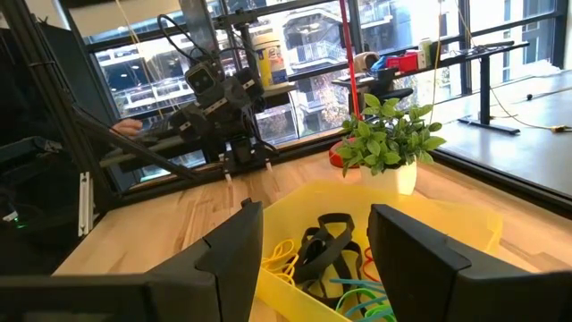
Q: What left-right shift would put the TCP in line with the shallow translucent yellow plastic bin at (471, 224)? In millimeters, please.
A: right by 185
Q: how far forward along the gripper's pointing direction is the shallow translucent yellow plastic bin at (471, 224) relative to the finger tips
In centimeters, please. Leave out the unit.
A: 17.5
